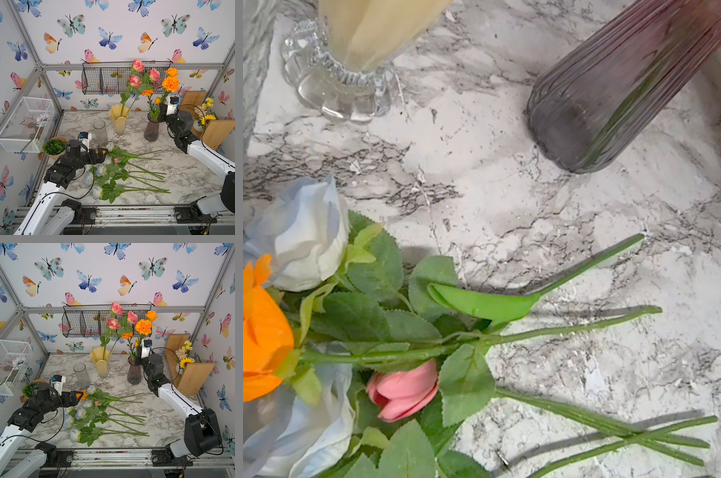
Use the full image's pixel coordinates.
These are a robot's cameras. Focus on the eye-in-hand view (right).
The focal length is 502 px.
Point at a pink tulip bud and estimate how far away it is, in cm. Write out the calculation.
Position in the image: (403, 388)
Opposite edges: (373, 401), (438, 384)
Apparent size = sqrt((438 - 373)^2 + (401 - 384)^2) = 67 px
Physical size: about 3.5 cm
Depth = focal length * physical size / apparent size = 502 * 3.5 / 67 = 26.2 cm
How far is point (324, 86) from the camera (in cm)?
36.4
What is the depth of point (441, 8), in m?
0.290
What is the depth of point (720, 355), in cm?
49.1
